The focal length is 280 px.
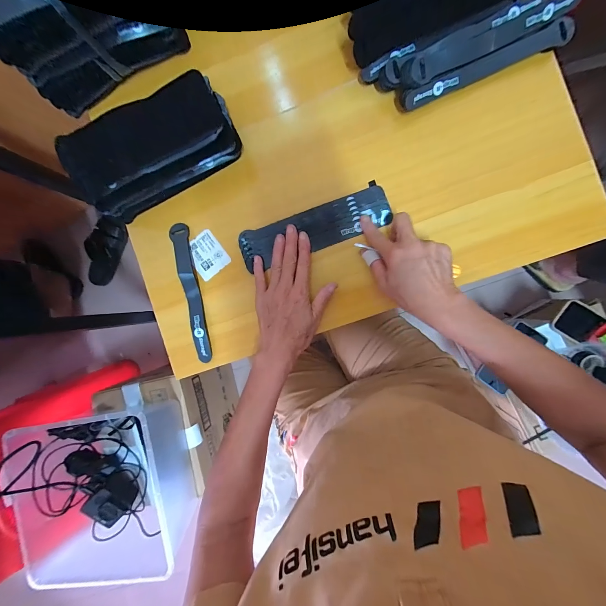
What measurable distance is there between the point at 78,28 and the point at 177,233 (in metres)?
0.242

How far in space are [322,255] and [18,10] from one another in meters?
0.410

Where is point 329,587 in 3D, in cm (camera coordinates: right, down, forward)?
(1.7, 17.9, 17.5)

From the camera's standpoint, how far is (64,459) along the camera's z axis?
23.51 inches

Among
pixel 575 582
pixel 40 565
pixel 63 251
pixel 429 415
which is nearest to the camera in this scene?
pixel 575 582

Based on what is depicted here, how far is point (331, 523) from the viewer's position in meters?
0.213

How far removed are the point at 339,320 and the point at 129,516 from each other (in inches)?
26.59

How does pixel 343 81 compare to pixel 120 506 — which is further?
pixel 120 506

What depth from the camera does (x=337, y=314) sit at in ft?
1.227

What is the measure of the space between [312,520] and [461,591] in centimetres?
11.3

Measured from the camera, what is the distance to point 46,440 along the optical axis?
56.9 centimetres

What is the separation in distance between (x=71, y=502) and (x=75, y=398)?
61.6 cm

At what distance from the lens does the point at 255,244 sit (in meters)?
0.374

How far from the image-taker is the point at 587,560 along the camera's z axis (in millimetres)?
143

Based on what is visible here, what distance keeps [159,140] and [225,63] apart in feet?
0.609

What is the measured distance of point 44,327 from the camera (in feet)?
3.314

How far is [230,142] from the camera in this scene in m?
0.359

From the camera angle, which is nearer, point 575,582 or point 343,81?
point 575,582

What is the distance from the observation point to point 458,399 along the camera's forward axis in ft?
1.184

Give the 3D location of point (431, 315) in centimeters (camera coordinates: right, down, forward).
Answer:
(14.2, 1.3, 30.7)

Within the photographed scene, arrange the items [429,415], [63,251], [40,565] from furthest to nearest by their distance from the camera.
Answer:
1. [63,251]
2. [40,565]
3. [429,415]

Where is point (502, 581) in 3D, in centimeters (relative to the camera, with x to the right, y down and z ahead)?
(10.5, 14.6, 14.6)

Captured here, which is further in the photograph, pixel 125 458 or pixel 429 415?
pixel 125 458
